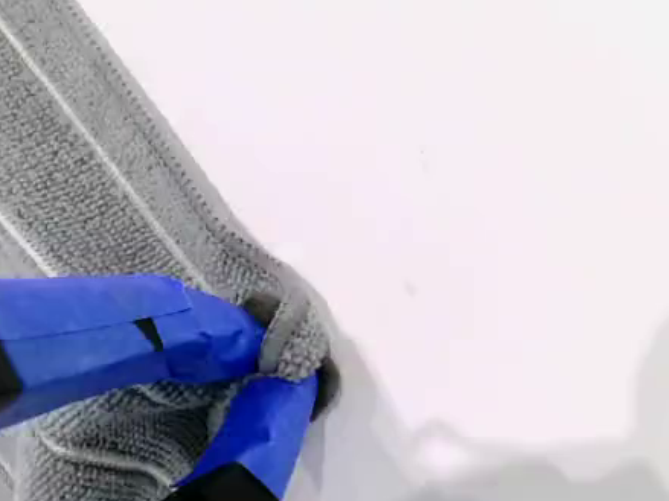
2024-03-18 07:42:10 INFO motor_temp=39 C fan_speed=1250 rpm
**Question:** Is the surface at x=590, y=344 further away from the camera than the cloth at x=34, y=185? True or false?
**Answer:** False.

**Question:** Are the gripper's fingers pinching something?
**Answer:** Yes, they are

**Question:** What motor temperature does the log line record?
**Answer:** 39 C

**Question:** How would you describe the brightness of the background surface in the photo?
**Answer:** Very bright, almost washed out

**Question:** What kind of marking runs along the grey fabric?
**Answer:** Thin white stripes

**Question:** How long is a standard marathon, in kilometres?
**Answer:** About 42.2 km

